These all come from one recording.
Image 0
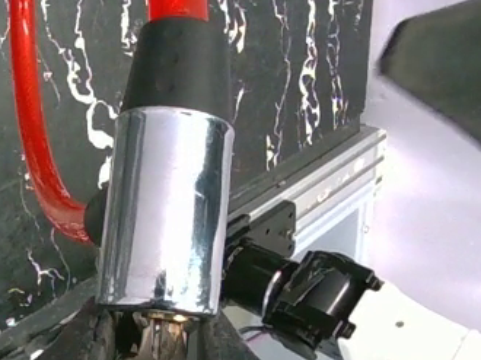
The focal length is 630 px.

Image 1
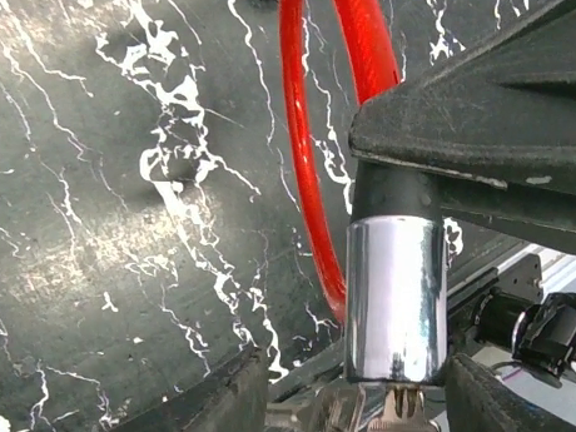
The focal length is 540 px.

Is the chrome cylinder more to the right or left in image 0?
left
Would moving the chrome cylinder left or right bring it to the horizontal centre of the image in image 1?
left
